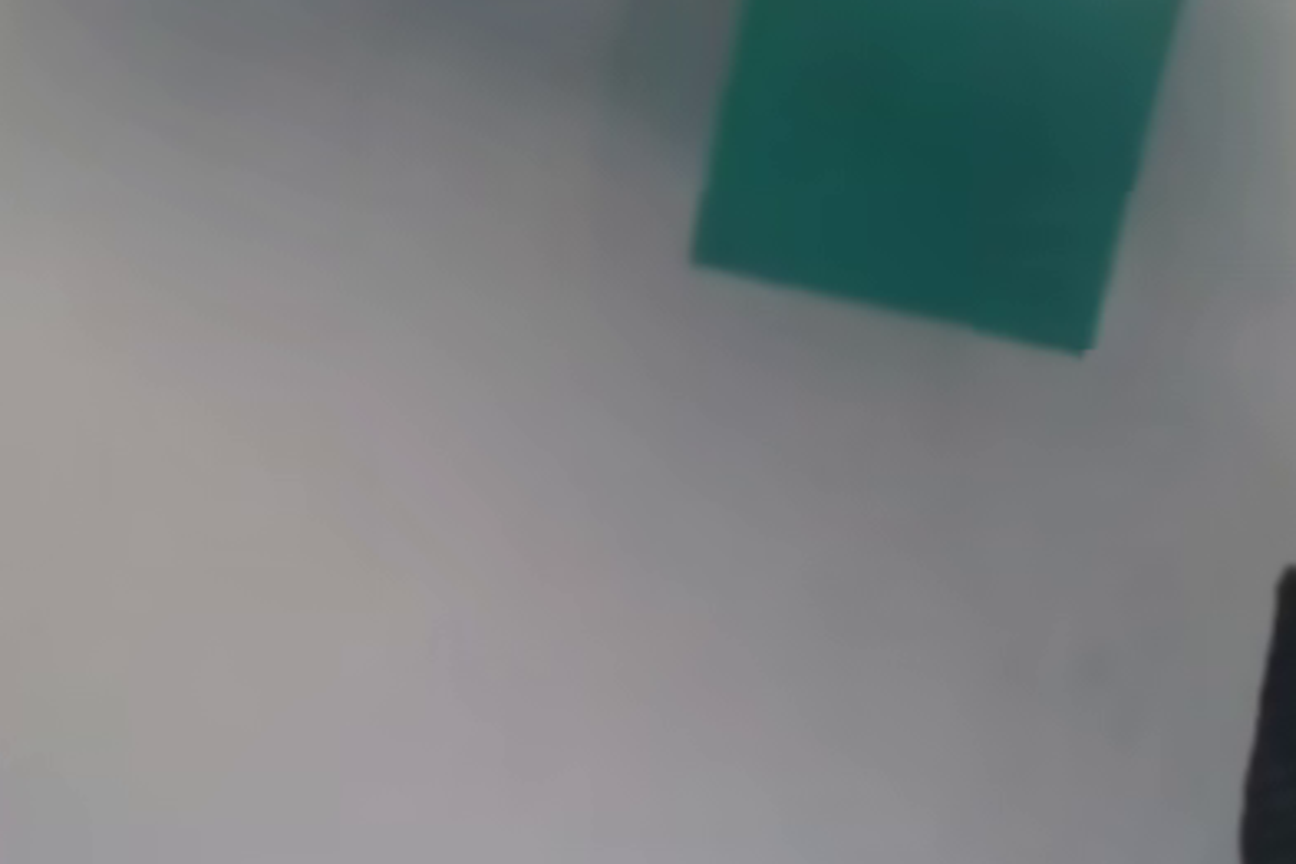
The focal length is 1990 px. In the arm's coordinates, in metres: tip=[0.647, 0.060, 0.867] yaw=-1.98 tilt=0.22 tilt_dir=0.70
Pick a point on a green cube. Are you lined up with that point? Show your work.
Green cube: pixel (938, 100)
Where the gripper would land: (755, 215)
Offset right in the picture: about 0.017 m
Offset up in the picture: about 0.013 m
Picture right, in the arm's axes = (cos(yaw), sin(yaw)) = (cos(-1.98), sin(-1.98)) = (-0.398, -0.917)
Picture up, in the arm's axes = (-sin(yaw), cos(yaw)) = (0.917, -0.398)
Move = offset right * picture right + offset up * picture up = 0.017 * (-0.398, -0.917) + 0.013 * (0.917, -0.398) = (0.005, -0.021) m
Target = tip + move = (0.647, 0.060) + (0.005, -0.021) = (0.652, 0.039) m
Length of the move = sqrt(0.005^2 + (-0.021)^2) = 0.022 m
Lined up (within 0.02 m)? 0.022 >= 0.02, so no
